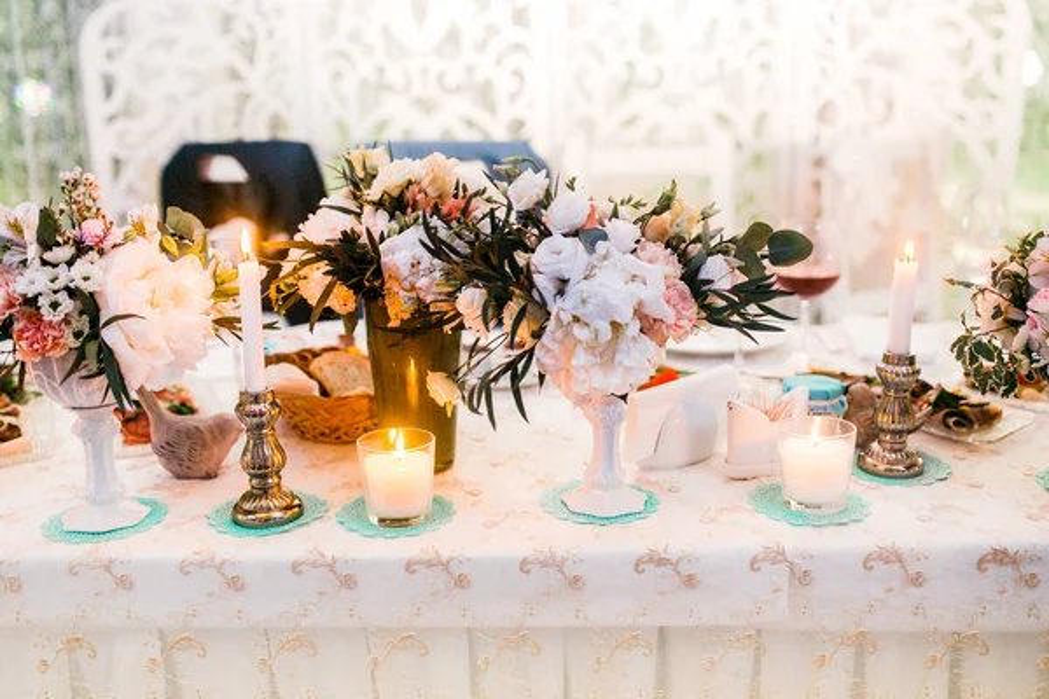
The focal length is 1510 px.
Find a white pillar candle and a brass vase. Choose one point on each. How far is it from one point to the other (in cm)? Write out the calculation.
White pillar candle: at (250, 318), depth: about 159.6 cm
Brass vase: at (411, 378), depth: about 174.6 cm
Difference in the image plane: about 17.1 cm
Depth difference = 174.6 - 159.6 = 15.0 cm
Total distance = sqrt(difference in the image plane^2 + depth difference^2) = sqrt(17.1^2 + 15.0^2) = 22.7 cm
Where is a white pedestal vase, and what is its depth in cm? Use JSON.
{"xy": [95, 446], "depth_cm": 165.0}
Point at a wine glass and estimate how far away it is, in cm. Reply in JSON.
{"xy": [810, 287], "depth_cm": 211.7}
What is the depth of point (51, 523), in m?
1.64
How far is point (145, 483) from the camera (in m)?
1.75
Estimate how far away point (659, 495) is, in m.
1.70
